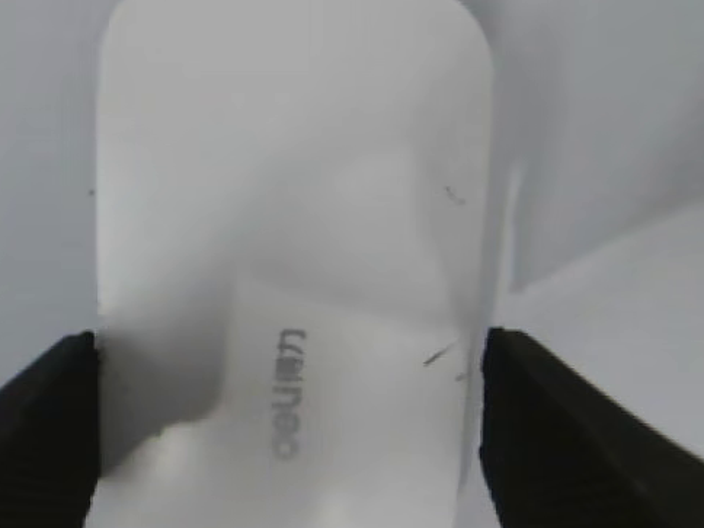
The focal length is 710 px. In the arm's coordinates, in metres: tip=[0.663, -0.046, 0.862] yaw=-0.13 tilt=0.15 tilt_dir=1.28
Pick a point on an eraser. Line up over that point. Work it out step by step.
Eraser: at (288, 198)
Going straight down, the gripper lands at: (291, 379)
Gap right in the picture ≈ 0.000 m
Gap up in the picture ≈ 0.032 m
Picture right, in the arm's axes = (cos(yaw), sin(yaw)) = (cos(-0.13), sin(-0.13)) = (0.992, -0.130)
Picture up, in the arm's axes = (-sin(yaw), cos(yaw)) = (0.130, 0.992)
Move = gap right * picture right + gap up * picture up = 0.000 * (0.992, -0.130) + 0.032 * (0.130, 0.992) = (0.004, 0.032) m
New position = tip + move = (0.663, -0.046) + (0.004, 0.032) = (0.667, -0.014) m
Length of the move = sqrt(0.004^2 + 0.032^2) = 0.032 m
Lined up to begin with (within 0.02 m)? 0.032 >= 0.02, so no
